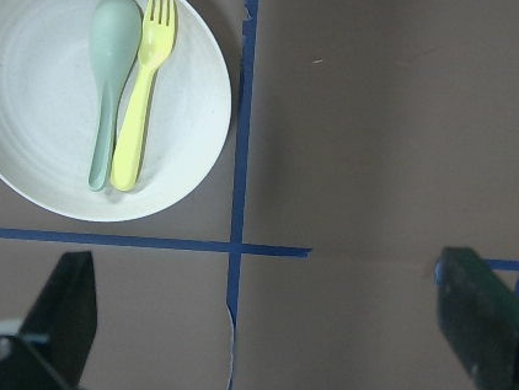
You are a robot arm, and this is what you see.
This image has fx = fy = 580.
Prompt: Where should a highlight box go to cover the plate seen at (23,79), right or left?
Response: Left

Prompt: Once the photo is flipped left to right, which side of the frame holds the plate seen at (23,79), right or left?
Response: Right

